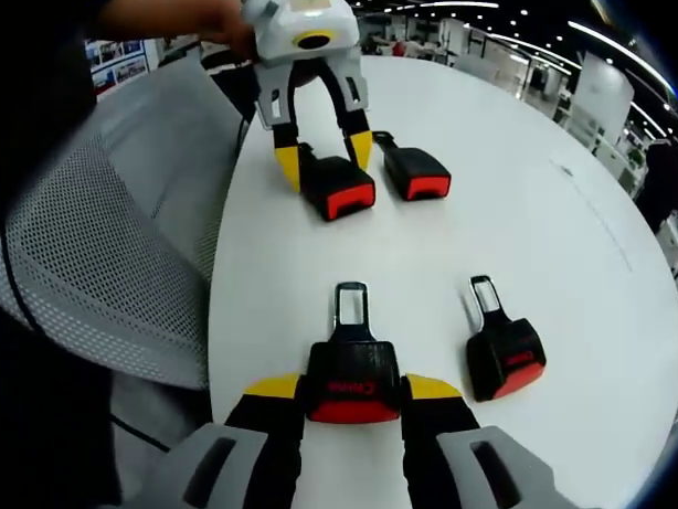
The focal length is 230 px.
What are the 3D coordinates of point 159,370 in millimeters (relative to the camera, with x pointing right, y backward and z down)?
(-122, -109, 77)

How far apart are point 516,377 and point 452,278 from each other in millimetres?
95

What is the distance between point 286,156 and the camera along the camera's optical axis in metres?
0.198

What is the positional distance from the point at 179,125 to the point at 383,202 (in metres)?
0.298

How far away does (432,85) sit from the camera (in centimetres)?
57.3

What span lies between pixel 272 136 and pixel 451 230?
0.305 meters

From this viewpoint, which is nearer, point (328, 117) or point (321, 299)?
point (321, 299)

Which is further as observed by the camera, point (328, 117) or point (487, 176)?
point (328, 117)

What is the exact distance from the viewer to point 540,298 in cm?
15.5

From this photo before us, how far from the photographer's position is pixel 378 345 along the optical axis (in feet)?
0.391

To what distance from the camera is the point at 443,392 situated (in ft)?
0.262

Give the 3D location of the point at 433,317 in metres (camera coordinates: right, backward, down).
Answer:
(0.068, -0.156, 0.045)

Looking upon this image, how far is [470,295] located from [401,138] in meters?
0.258

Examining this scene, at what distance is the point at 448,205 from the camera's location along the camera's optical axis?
0.224 meters

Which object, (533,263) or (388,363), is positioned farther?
(533,263)

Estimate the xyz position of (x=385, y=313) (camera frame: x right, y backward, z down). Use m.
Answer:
(0.033, -0.161, 0.042)

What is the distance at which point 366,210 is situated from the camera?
0.221 m

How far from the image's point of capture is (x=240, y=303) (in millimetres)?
169

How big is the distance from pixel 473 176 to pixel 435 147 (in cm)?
7.8

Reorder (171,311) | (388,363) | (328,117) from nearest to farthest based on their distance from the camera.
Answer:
(388,363) < (171,311) < (328,117)

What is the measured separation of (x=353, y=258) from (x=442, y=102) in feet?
1.753

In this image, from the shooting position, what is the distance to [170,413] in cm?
10.9

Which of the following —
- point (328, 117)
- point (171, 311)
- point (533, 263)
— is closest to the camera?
point (171, 311)
